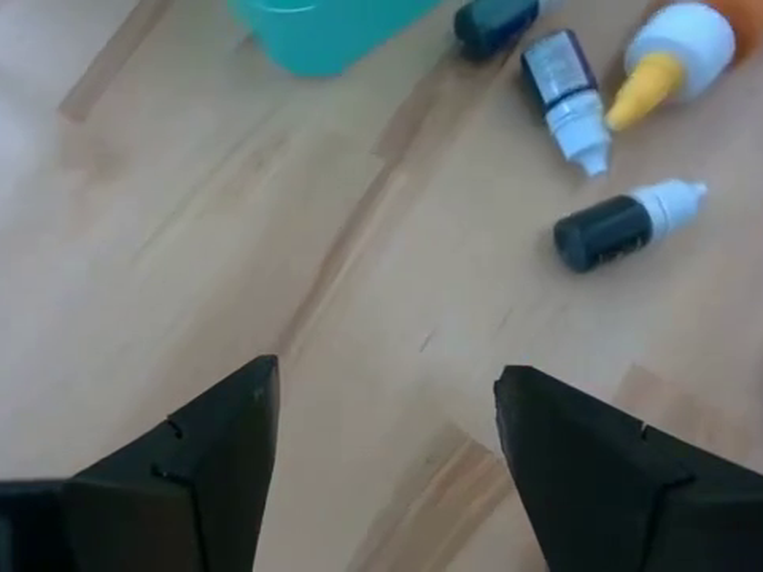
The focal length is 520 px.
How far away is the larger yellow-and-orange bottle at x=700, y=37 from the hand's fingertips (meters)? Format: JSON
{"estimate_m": 0.141}

